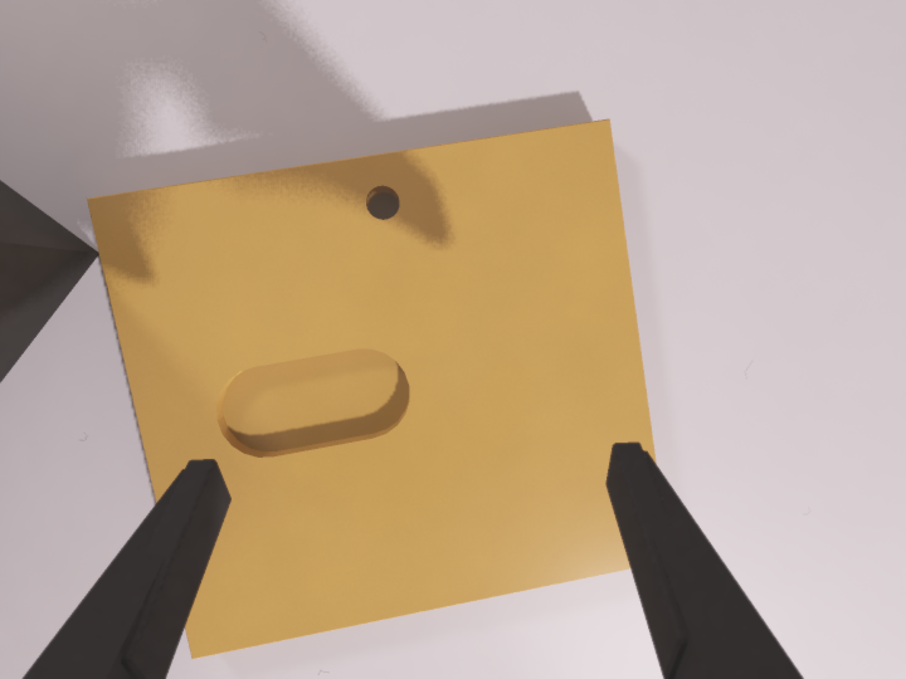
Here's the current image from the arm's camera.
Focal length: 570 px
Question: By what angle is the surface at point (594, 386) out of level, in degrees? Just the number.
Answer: 0

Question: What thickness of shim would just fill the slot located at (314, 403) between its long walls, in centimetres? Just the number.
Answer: 2.8

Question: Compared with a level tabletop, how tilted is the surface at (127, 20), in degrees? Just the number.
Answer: 0

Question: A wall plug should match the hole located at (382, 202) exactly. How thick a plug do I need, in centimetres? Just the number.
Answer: 1.0

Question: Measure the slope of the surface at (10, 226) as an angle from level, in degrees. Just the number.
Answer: 90

